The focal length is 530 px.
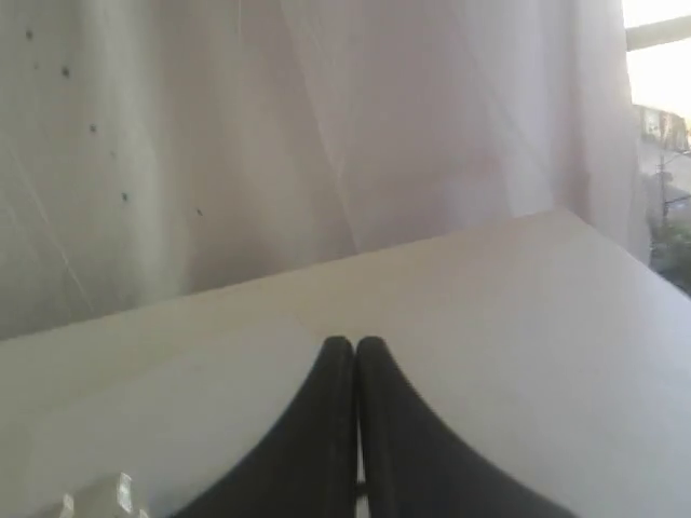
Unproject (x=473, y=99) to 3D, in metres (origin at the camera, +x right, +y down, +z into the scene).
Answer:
(0.182, -0.192, 0.753)

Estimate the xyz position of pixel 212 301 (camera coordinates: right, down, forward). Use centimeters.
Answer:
(-18.2, 9.0, 73.3)

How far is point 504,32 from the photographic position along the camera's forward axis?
0.72 m

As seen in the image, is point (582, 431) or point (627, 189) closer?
point (582, 431)

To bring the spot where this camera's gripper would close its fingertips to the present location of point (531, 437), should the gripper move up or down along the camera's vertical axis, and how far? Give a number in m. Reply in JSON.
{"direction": "down", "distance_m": 0.106}

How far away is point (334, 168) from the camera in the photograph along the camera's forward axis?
2.600ft

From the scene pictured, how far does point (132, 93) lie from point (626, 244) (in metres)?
0.77

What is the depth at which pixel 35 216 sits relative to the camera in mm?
838

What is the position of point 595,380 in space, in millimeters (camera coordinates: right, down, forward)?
(190, 109, 407)

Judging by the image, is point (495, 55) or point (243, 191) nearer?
point (495, 55)

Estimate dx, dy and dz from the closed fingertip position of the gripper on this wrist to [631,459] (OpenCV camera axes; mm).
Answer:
(177, 105, 214)

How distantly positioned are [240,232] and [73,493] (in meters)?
0.46

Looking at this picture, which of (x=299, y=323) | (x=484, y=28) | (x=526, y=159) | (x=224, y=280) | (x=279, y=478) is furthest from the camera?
(x=224, y=280)

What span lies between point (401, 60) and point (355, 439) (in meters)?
0.69

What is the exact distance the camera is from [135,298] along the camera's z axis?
34.25 inches

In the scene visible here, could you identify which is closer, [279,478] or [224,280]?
[279,478]

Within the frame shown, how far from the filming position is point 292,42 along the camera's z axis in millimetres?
728

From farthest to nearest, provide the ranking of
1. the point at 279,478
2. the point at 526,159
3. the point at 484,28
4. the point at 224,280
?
the point at 224,280 > the point at 526,159 > the point at 484,28 > the point at 279,478

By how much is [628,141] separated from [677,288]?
0.35 m

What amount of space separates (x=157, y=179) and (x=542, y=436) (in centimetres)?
63.8

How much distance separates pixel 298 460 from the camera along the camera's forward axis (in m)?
0.07

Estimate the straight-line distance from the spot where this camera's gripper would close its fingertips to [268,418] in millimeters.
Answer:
378

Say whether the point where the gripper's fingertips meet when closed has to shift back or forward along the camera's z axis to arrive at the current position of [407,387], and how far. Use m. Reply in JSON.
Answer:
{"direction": "back", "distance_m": 0.025}

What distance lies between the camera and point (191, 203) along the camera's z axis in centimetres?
80.6

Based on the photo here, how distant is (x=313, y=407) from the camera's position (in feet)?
0.29

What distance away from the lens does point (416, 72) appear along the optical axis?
74.1 centimetres

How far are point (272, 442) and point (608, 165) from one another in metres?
0.82
